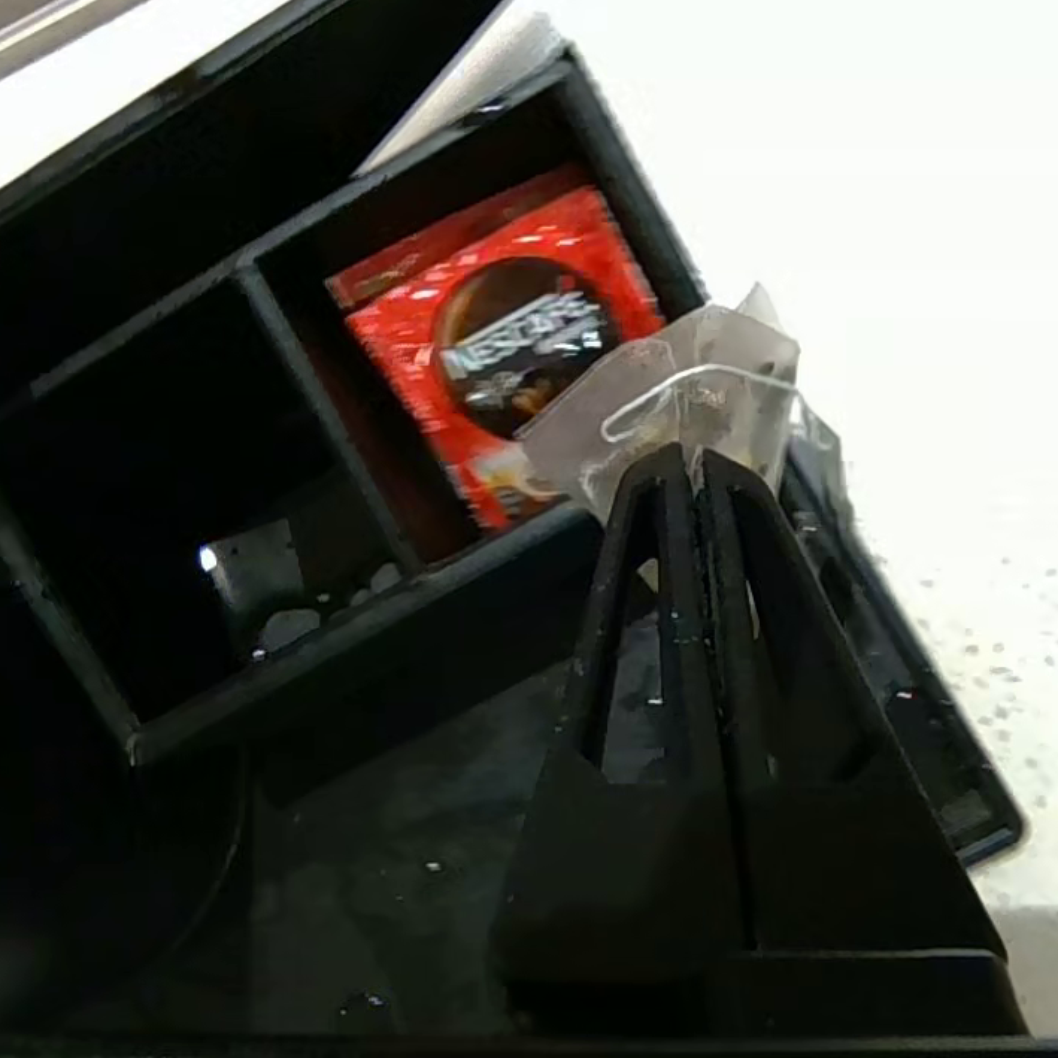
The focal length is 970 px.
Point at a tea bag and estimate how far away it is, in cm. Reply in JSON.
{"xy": [682, 400], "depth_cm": 14.5}
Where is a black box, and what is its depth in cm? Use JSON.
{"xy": [102, 432], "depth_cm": 23.1}
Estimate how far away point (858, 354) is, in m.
0.264
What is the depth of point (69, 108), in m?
0.311
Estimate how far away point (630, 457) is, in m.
0.149
